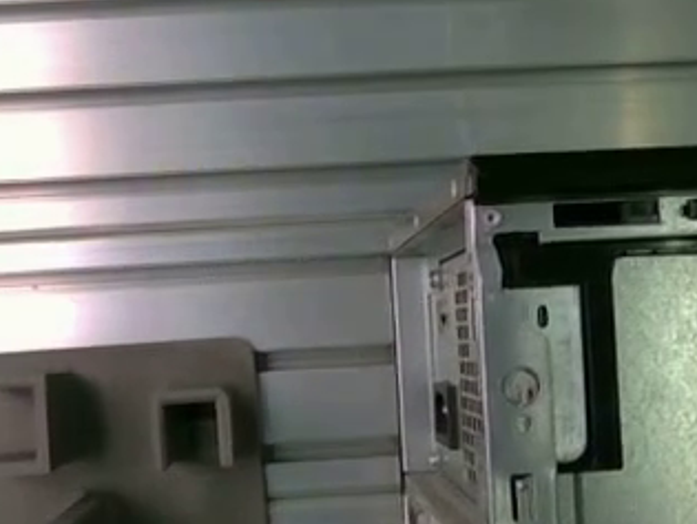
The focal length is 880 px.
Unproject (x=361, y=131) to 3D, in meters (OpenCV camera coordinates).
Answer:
(0.005, -0.057, 0.390)

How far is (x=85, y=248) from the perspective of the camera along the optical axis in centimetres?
37.7

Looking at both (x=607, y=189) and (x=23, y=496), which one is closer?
(x=607, y=189)

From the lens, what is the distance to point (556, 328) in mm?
215

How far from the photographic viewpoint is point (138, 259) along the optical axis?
37.8cm

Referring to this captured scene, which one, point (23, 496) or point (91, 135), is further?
point (91, 135)

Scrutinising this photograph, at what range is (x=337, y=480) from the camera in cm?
37.5

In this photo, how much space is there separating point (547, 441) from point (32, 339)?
0.24 metres

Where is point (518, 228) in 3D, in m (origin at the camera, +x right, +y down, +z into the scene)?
(0.042, -0.008, 0.219)

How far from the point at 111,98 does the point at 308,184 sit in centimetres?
9.4

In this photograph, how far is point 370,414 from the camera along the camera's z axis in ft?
1.24

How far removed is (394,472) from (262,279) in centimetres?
10.2

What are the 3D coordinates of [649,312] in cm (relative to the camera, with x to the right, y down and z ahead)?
(7.7, 1.3, 22.8)

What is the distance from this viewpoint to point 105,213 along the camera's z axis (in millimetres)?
379

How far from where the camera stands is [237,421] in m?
0.37

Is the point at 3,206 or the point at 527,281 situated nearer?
the point at 527,281

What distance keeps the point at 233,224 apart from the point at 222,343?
0.05m

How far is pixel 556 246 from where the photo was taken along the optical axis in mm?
219

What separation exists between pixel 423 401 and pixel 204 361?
95 millimetres

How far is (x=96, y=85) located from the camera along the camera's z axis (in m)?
0.38

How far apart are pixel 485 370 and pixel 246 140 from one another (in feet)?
0.68

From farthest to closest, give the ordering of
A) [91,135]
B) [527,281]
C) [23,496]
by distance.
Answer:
[91,135] > [23,496] > [527,281]

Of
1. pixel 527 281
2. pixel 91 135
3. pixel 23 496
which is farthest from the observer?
pixel 91 135
